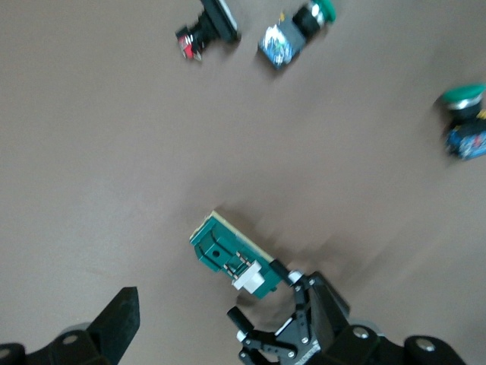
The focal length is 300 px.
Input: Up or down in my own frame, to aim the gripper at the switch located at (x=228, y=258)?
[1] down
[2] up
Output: [1] down
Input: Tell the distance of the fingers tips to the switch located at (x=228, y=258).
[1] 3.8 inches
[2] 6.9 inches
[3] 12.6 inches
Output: [2] 6.9 inches
